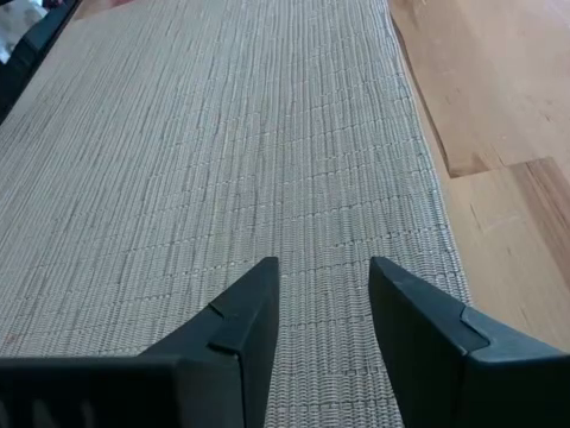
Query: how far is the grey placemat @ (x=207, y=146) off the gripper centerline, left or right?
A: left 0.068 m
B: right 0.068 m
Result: A
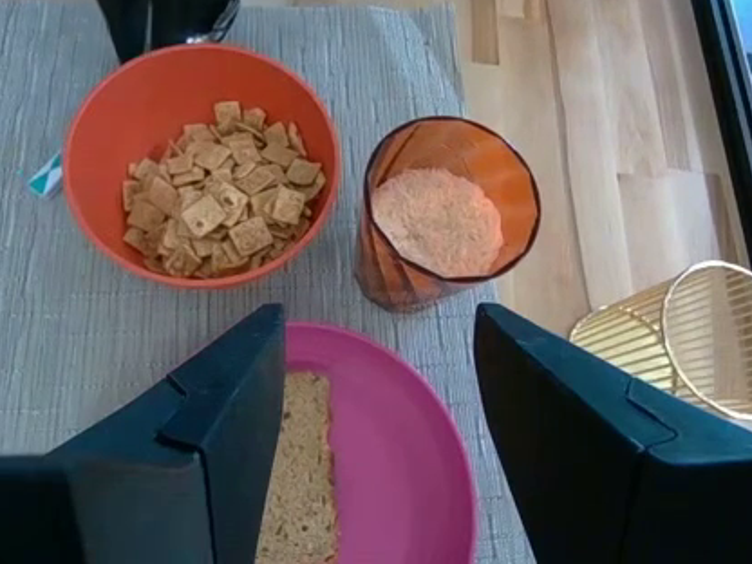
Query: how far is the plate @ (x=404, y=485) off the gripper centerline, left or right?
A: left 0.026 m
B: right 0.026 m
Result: B
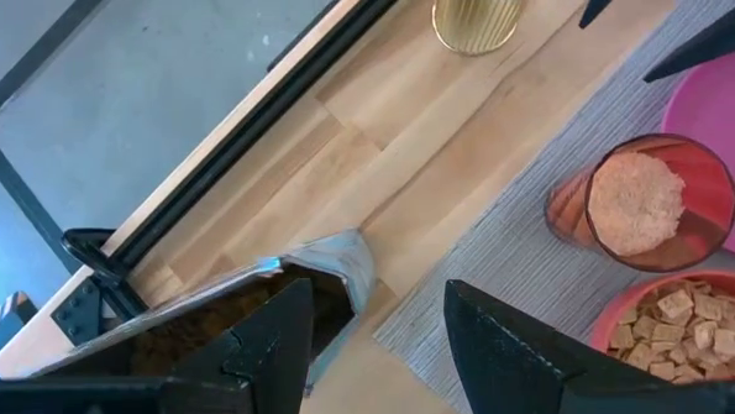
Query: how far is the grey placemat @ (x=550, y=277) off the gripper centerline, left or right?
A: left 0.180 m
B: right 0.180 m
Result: B
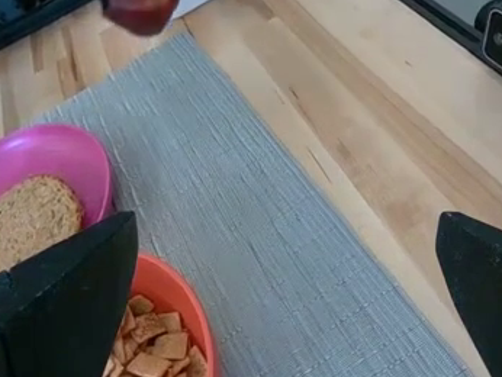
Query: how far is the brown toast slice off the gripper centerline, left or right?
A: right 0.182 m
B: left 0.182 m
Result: B
